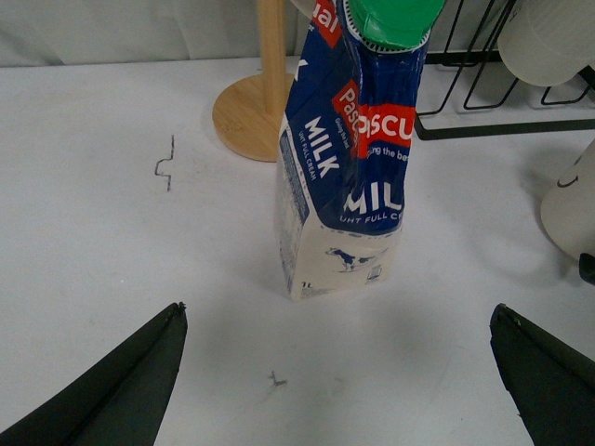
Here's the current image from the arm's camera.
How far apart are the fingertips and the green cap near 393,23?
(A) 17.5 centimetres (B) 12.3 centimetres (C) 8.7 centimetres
(C)
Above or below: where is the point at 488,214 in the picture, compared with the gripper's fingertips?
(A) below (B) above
(B)
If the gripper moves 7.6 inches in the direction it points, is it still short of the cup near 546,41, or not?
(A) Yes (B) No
(A)
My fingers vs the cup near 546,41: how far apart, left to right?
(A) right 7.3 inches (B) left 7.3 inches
(A)
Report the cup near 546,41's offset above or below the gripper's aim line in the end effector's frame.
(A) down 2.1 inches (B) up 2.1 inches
(B)
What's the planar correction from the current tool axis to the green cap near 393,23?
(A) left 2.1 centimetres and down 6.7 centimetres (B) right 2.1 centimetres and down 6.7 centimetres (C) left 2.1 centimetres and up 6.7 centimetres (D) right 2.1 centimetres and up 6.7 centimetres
(D)
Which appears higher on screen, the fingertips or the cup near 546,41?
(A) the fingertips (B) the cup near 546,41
(B)
